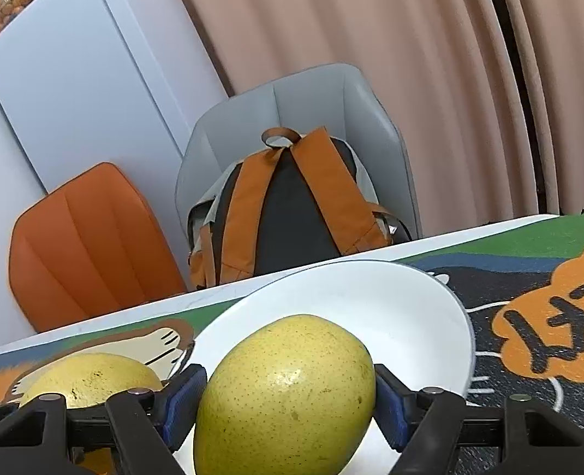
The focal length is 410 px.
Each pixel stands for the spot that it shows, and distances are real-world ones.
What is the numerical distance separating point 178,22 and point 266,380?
1.30 meters

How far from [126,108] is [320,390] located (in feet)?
3.40

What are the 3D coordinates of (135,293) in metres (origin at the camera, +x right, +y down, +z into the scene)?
(-0.425, 0.148, 1.044)

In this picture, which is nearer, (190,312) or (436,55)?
(190,312)

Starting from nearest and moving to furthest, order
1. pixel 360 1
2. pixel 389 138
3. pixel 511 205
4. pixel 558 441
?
pixel 558 441
pixel 389 138
pixel 360 1
pixel 511 205

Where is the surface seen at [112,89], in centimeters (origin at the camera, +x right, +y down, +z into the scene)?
(-46.3, -39.4, 94.2)

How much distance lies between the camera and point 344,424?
0.344ft

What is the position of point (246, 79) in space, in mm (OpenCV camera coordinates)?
(-155, -553, 1346)

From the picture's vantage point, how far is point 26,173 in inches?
42.20

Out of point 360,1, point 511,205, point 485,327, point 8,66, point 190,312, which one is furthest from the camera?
point 511,205

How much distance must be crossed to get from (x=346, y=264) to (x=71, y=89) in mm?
999

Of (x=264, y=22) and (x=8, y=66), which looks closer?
(x=8, y=66)

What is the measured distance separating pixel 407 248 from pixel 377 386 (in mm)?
269

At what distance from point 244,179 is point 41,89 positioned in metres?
0.74

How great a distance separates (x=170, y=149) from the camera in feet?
3.32

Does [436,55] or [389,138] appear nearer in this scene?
[389,138]

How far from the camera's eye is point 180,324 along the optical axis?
0.41 meters

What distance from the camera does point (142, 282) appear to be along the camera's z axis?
1.03 m

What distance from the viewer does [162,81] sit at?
930 mm

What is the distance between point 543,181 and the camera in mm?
1346

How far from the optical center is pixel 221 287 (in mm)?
449

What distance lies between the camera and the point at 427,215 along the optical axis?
4.790 feet

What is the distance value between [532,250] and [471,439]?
0.885 feet
